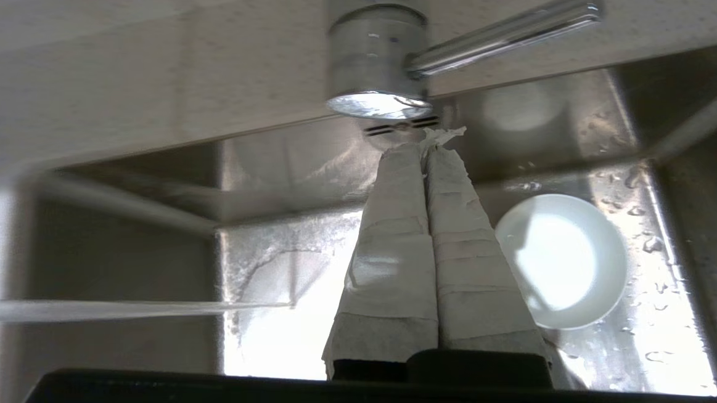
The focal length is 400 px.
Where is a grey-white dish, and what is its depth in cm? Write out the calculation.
Location: (561, 262)
Edge pixels: (540, 195), (597, 321)
Size in the image = sqrt((597 - 540)^2 + (321 - 195)^2) = 138 px
Physical size ≈ 13.0 cm
Distance from the camera = focal length * physical size / size in the image = 400 * 13.0 / 138 = 37.7 cm
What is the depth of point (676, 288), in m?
0.368
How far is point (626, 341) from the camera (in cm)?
36.8
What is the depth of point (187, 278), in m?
0.403
